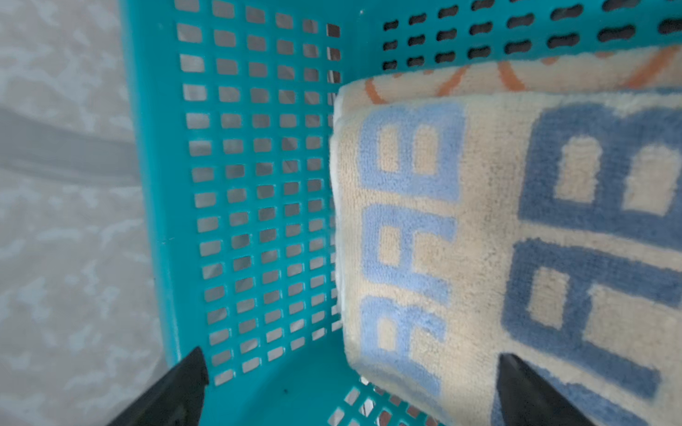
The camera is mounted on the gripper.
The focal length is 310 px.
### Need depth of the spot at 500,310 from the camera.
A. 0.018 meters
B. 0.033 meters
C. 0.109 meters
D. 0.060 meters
C

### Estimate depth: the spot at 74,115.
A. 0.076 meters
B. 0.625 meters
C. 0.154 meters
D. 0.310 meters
C

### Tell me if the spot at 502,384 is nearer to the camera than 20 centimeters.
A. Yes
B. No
A

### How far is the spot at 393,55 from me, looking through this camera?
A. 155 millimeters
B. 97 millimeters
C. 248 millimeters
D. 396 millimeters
A

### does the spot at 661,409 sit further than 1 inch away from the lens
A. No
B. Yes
B

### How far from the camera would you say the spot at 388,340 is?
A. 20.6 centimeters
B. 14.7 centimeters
B

